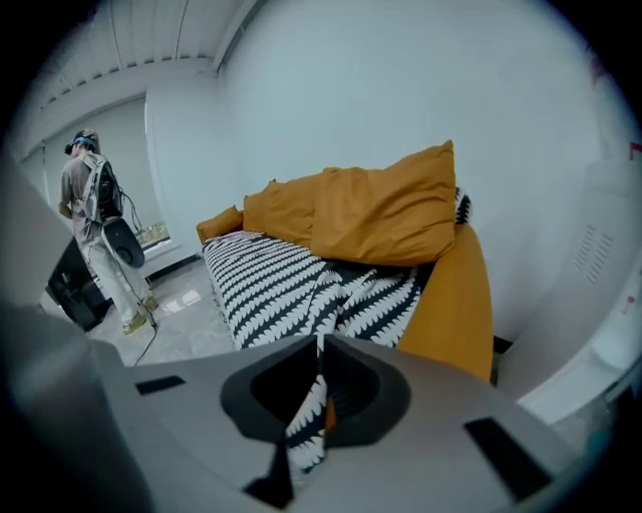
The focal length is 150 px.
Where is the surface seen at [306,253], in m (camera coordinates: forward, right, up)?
(0.657, -0.071, 0.014)

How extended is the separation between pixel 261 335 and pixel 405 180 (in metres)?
0.52

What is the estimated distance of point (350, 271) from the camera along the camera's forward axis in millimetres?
497

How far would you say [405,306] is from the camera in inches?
12.83

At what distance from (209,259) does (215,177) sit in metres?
1.17

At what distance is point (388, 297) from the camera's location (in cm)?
35.9

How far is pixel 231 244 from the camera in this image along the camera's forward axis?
2.936 ft

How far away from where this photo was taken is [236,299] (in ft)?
1.47

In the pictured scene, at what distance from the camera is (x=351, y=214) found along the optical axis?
1.462 feet

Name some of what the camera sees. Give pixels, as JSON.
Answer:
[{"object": "sofa", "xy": [457, 291]}]

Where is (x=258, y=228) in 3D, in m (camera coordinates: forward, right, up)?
(1.055, -0.473, 0.207)

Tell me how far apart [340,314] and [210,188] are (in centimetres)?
190.2

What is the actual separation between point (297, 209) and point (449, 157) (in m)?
0.63

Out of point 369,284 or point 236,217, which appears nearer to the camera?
point 369,284

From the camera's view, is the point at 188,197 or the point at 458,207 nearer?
the point at 458,207

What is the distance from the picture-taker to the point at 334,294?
349mm

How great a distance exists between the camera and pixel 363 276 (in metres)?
0.45
